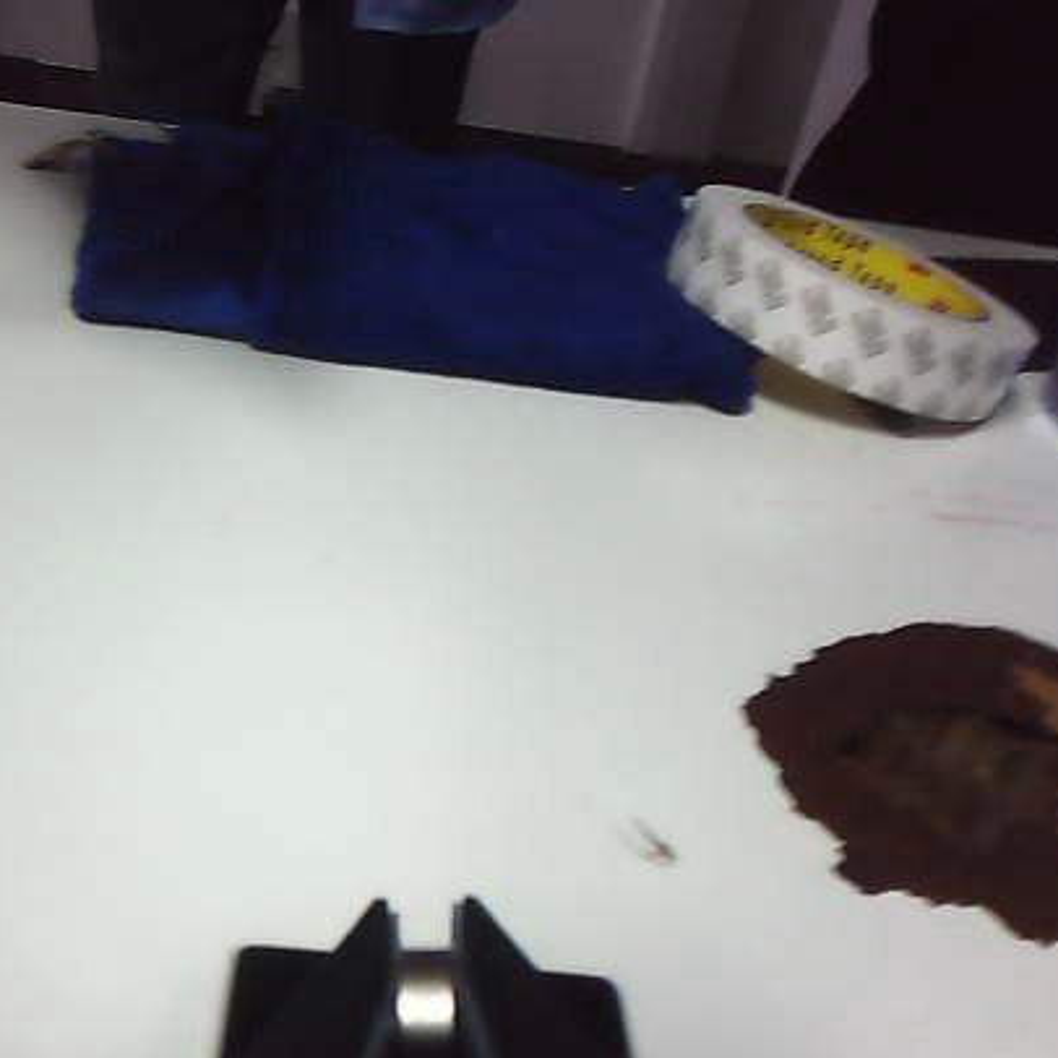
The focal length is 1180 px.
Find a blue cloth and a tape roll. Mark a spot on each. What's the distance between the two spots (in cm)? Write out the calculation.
Blue cloth: pixel (389, 248), depth ≈ 37.1 cm
Tape roll: pixel (853, 298), depth ≈ 34.3 cm
Difference across the image ≈ 13.6 cm
Depth difference = 37.1 - 34.3 = 2.8 cm
Total distance = sqrt(difference across the image^2 + depth difference^2) = sqrt(13.6^2 + 2.8^2) = 13.9 cm
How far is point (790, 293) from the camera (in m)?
0.35
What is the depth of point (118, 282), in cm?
35.6
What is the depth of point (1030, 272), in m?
0.48
